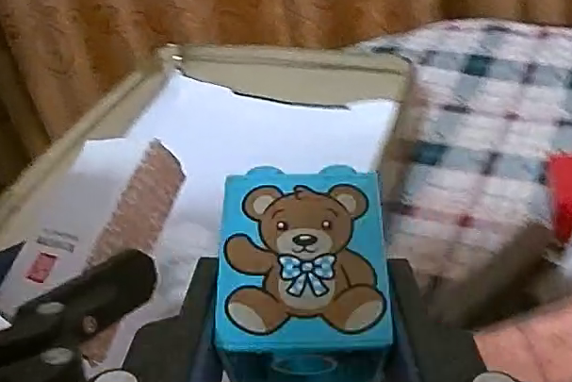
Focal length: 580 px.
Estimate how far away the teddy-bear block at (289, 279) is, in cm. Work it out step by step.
Actual span ≈ 3.1 cm
Edges: (218, 281), (389, 278)
Apparent span = √((389 − 218)² + (281 − 278)²) = 171 px
Depth = focal length × actual span / apparent span = 580 × 3.1 / 171 = 10.5 cm
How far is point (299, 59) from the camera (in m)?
0.41
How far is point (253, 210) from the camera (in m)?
0.11
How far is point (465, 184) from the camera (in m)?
0.33
